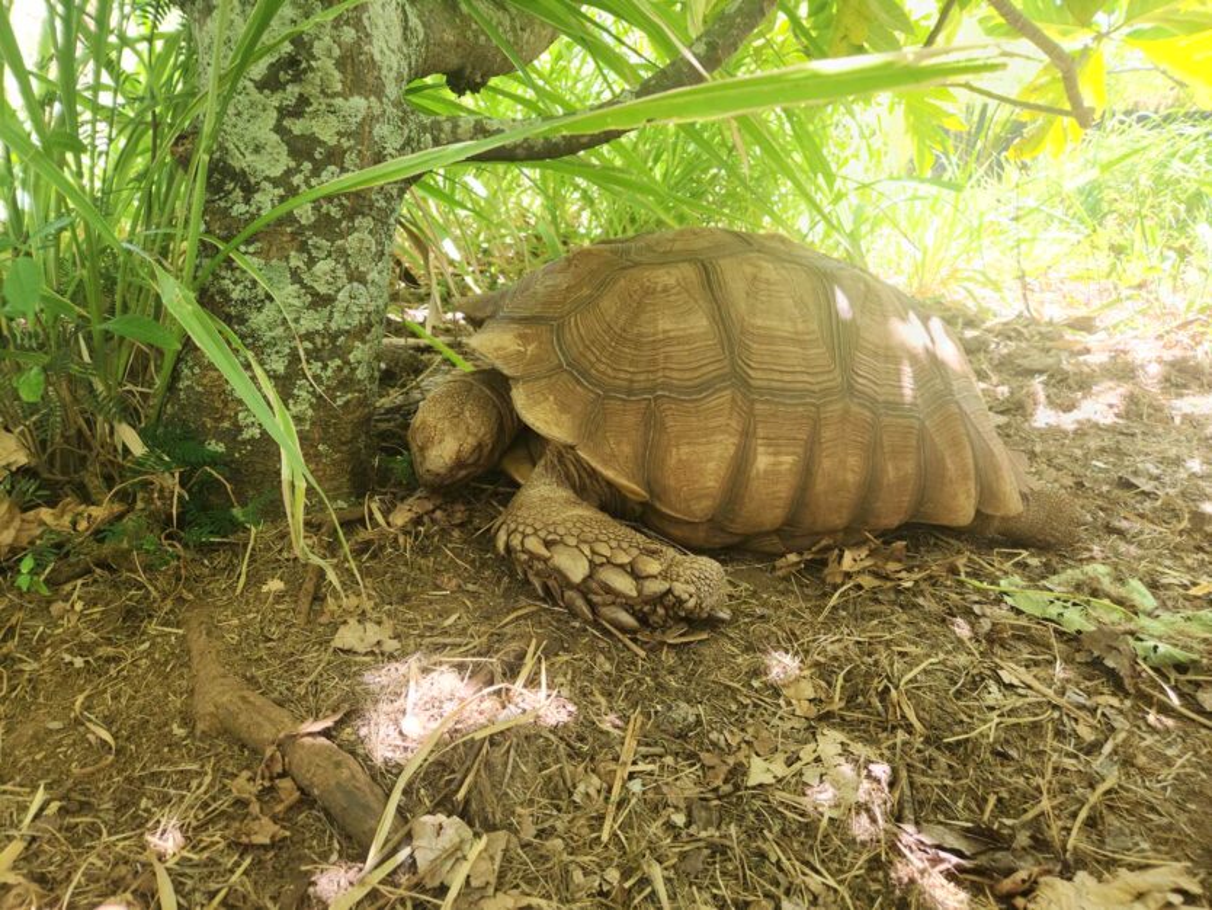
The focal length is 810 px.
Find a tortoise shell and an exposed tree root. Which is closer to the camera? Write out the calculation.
Tortoise shell: at (750, 390), depth ≈ 90.1 cm
Exposed tree root: at (279, 736), depth ≈ 62.0 cm
Depths: 62.0 < 90.1
Answer: exposed tree root
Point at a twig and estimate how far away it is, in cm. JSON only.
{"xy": [621, 774], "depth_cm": 65.5}
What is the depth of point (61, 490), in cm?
77.1
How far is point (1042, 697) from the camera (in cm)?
76.6
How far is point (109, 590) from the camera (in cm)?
72.2
